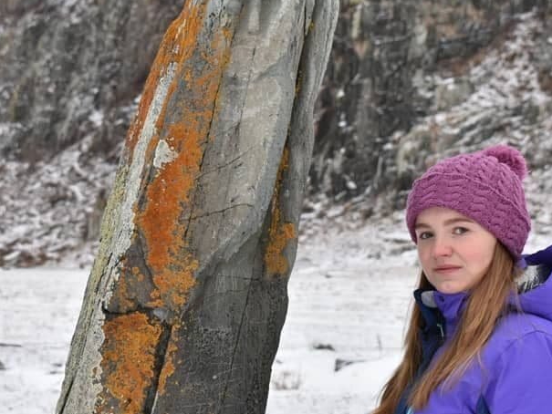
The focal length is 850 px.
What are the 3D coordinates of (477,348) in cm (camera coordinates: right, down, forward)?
(52, 37, 222)

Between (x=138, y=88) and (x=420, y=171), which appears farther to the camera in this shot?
(x=138, y=88)

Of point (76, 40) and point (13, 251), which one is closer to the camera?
point (13, 251)

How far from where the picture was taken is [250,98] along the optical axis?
10.7ft

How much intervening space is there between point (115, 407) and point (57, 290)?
13823 millimetres

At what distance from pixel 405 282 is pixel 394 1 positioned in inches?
454

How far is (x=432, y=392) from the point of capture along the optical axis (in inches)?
89.8

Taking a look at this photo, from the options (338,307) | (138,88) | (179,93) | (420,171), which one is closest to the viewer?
(179,93)

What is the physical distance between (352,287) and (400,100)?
9848 millimetres

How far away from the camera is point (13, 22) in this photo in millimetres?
33837

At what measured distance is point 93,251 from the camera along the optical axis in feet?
76.3

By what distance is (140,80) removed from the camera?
29.6m

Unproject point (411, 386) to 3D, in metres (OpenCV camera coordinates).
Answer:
(0.39, 0.52, 2.47)

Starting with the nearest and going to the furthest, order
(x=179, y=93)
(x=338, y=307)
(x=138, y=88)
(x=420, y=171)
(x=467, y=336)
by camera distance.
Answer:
(x=467, y=336) < (x=179, y=93) < (x=338, y=307) < (x=420, y=171) < (x=138, y=88)

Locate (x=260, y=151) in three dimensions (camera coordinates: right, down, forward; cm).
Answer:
(-6, -21, 323)

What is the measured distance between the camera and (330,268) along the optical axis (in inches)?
722

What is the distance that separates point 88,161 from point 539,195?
48.6 feet

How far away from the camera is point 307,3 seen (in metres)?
3.43

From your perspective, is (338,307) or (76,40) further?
(76,40)

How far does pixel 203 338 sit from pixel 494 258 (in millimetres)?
1260

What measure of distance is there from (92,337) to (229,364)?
530mm

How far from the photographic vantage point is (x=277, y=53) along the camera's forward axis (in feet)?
10.9

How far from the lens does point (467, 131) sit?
2174 cm
